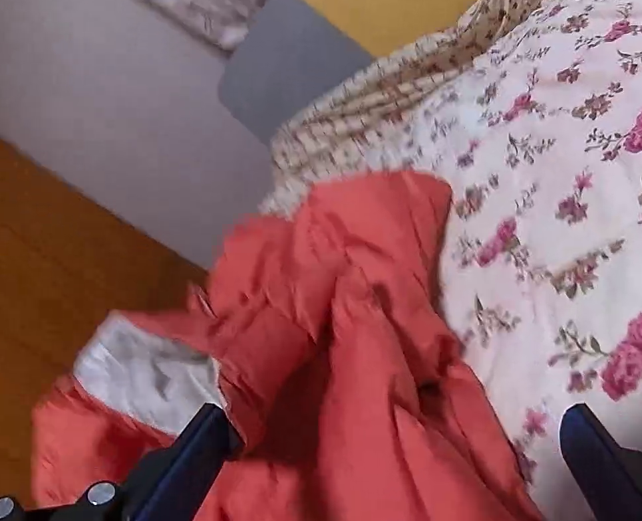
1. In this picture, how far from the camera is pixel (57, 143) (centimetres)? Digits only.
156.7
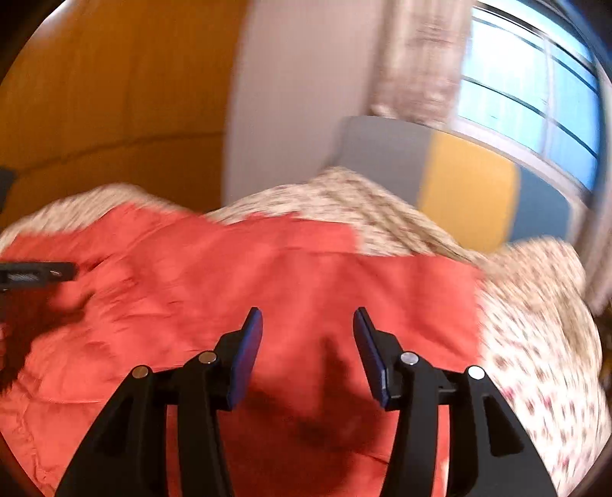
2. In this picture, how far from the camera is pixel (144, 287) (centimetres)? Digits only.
20.7
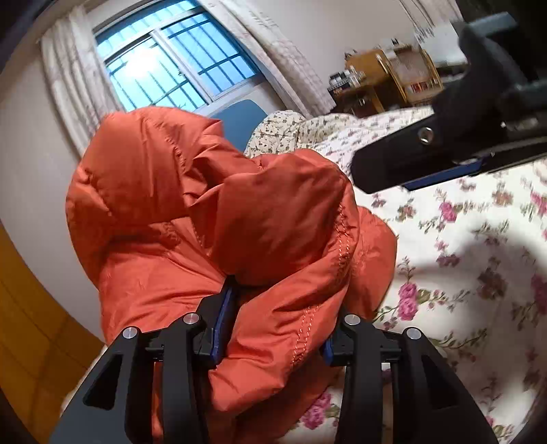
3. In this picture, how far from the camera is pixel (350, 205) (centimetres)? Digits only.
8.9
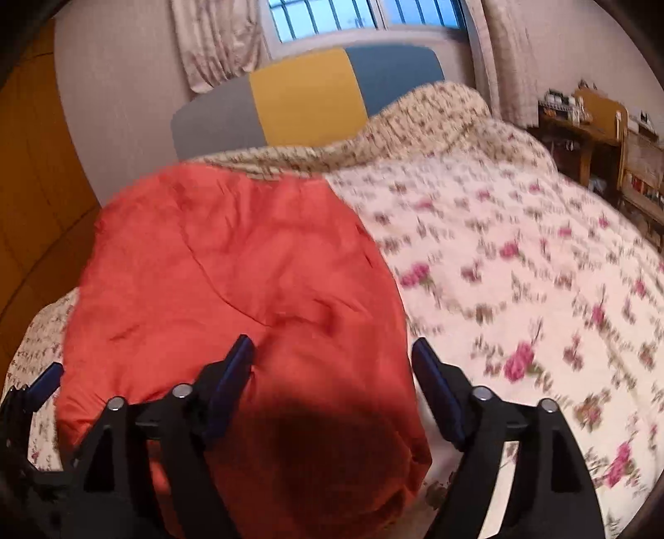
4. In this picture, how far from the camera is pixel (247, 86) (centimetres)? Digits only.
72.7
